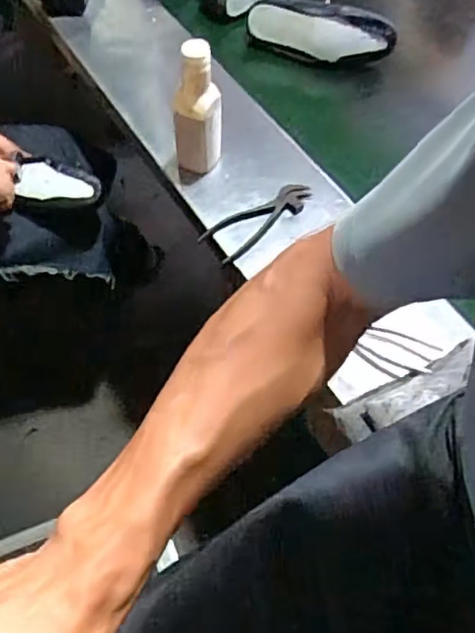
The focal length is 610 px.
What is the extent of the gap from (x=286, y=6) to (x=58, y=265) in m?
0.665

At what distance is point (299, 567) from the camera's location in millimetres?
556

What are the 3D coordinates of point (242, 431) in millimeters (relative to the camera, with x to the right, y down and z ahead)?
(2, 67, 358)

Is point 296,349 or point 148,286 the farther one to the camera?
point 148,286

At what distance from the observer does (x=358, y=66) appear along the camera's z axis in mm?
1262

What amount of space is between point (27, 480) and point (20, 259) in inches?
21.78

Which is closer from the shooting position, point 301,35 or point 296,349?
point 296,349

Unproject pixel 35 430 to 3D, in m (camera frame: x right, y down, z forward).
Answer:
(-0.469, 0.264, 1.400)

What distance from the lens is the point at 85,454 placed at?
1451 mm

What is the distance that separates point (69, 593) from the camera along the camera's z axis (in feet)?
0.974

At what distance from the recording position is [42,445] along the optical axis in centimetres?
140.7

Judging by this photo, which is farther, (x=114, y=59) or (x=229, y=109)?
(x=114, y=59)

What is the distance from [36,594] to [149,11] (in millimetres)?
1270

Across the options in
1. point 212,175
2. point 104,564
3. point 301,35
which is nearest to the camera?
point 104,564

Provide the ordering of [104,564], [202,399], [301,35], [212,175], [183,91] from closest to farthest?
[104,564]
[202,399]
[183,91]
[212,175]
[301,35]

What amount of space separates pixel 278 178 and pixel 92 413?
30.66 inches

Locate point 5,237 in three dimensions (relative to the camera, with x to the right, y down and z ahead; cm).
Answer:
(-42.9, -14.6, 110.9)

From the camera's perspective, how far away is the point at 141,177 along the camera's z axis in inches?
58.04

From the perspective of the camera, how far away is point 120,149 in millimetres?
1437

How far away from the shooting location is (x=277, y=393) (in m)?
0.369

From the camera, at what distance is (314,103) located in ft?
4.193

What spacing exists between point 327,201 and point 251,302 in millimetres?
607

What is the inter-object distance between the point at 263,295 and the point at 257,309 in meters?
0.010
